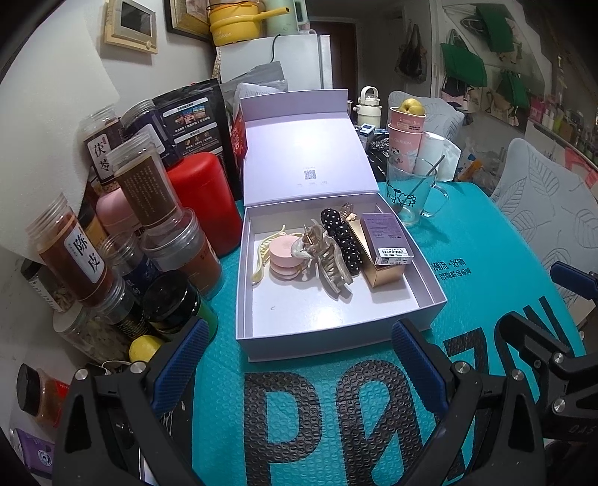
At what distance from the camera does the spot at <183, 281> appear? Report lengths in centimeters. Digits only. 22.6
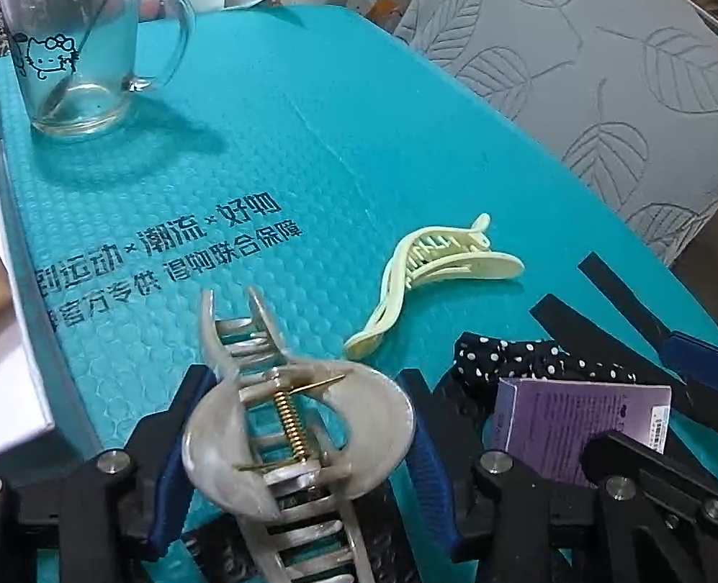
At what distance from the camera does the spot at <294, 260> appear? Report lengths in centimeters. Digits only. 19.1
